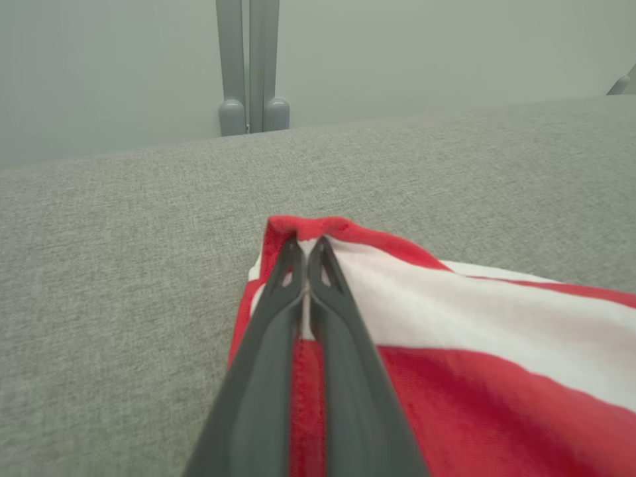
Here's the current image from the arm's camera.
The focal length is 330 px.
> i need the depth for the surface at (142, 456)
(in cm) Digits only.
8.6
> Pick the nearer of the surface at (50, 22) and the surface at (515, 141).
surface at (515, 141)
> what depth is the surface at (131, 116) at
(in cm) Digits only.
42.6
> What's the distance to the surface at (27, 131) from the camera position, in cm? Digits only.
38.4
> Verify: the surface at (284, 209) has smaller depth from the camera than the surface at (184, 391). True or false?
False.
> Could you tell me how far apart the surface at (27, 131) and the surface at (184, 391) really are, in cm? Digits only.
48.2
